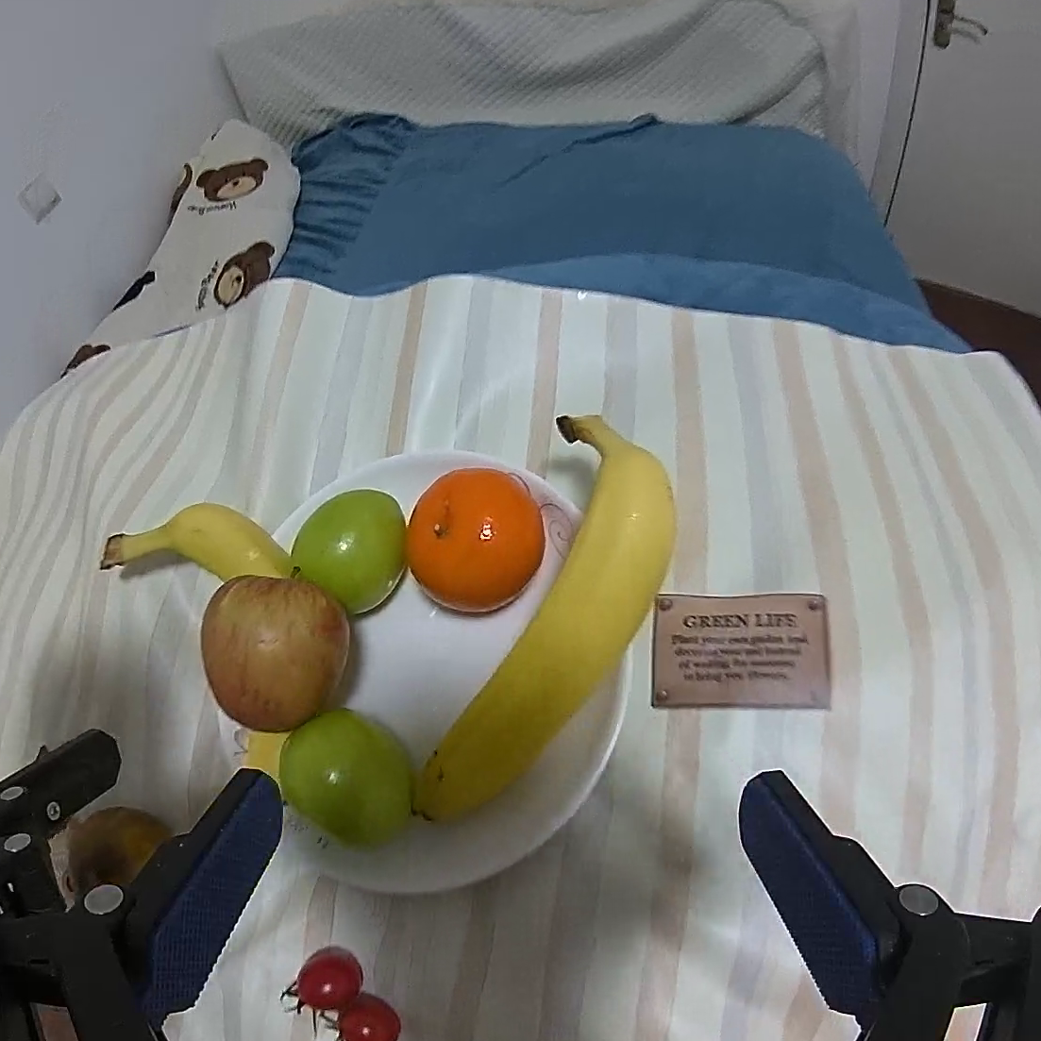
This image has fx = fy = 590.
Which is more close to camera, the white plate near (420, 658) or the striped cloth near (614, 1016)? striped cloth
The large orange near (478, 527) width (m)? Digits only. 0.057
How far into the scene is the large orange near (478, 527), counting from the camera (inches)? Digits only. 9.1
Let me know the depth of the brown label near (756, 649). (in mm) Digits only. 213
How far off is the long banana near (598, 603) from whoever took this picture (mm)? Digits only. 206
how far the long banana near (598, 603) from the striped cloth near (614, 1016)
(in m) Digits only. 0.158
